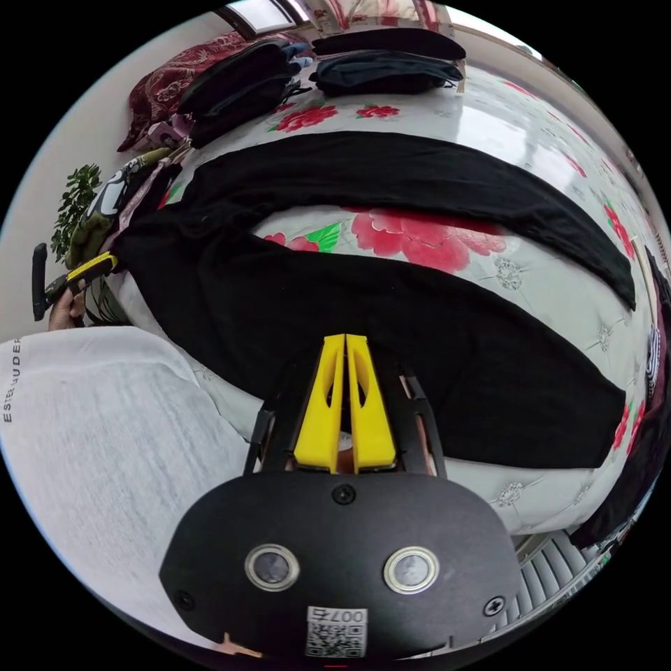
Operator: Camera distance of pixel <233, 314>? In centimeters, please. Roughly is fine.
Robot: 22
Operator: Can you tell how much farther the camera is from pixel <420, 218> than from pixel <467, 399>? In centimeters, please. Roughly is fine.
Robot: 3
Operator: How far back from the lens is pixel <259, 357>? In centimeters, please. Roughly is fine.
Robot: 20
